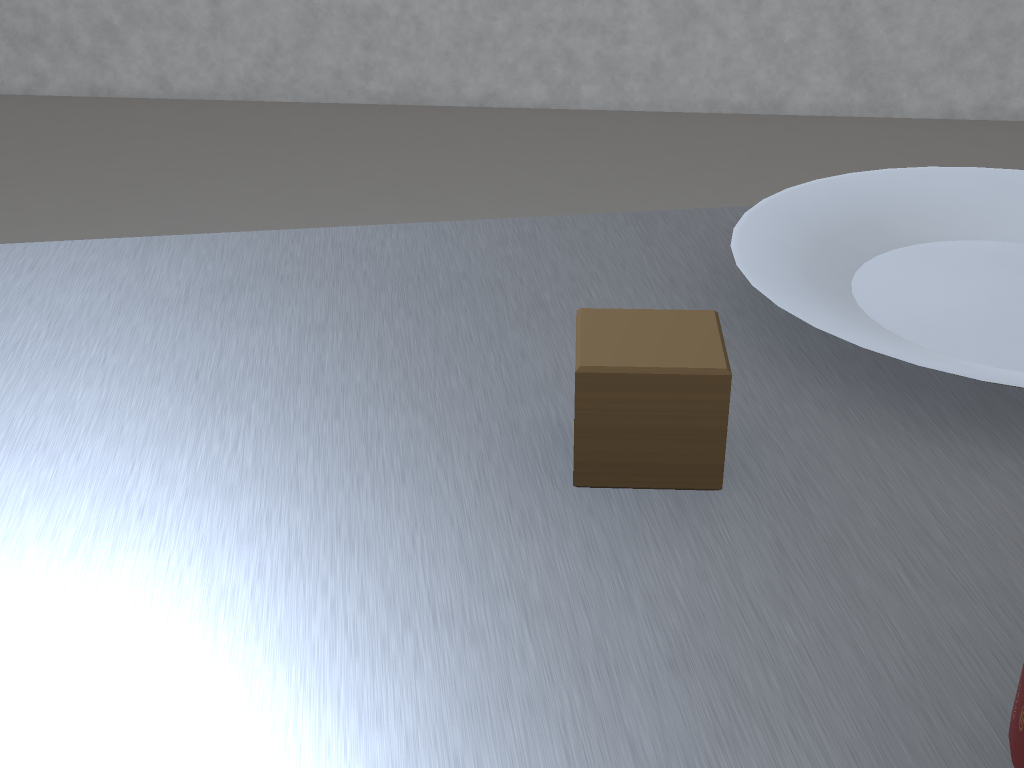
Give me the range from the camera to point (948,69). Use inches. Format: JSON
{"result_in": 140.6}
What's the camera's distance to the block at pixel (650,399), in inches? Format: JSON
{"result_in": 12.1}
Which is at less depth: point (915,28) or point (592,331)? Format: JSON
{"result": "point (592,331)"}
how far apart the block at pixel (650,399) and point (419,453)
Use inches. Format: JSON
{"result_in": 2.7}
